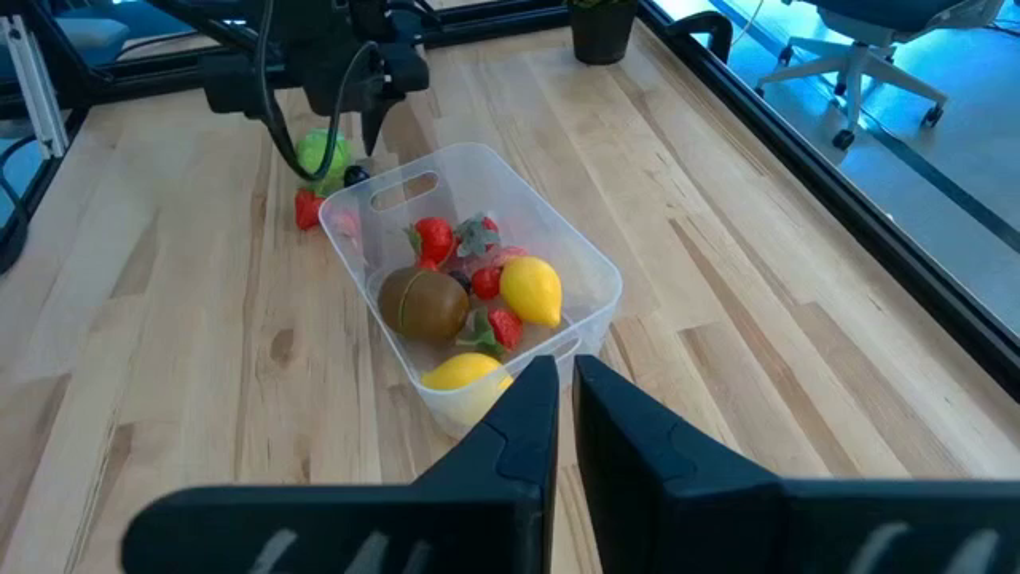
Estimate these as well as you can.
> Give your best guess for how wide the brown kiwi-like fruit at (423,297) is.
Best guess: 6.6 centimetres.
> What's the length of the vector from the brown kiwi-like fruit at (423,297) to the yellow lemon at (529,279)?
About 7.7 centimetres apart.
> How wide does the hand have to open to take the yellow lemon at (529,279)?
Maybe 3.9 centimetres.
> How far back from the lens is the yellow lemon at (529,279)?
Depth: 33.1 centimetres.
